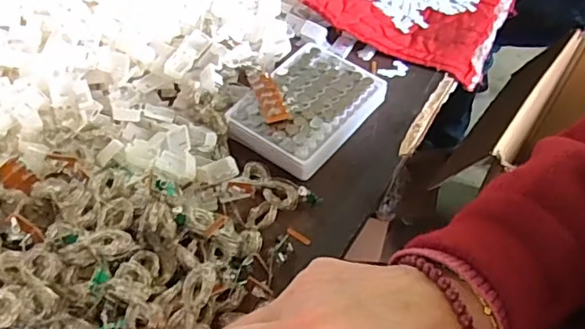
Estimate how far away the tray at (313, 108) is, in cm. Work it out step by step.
Endpoints: (349, 61), (259, 156)
Real span ≈ 12.2 cm
Span in the image = √((349 − 259)² + (156 − 61)²) = 131 px
Focal length ≈ 530 px
Distance from the camera = focal length × real span ÷ span in the image = 530 × 12.2 ÷ 131 = 49.4 cm
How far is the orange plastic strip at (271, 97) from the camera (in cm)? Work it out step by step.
Endpoints: (258, 71), (279, 124)
Real span ≈ 5.1 cm
Span in the image = √((279 − 258)² + (124 − 71)²) = 57 px
Distance from the camera = focal length × real span ÷ span in the image = 530 × 5.1 ÷ 57 = 47.4 cm
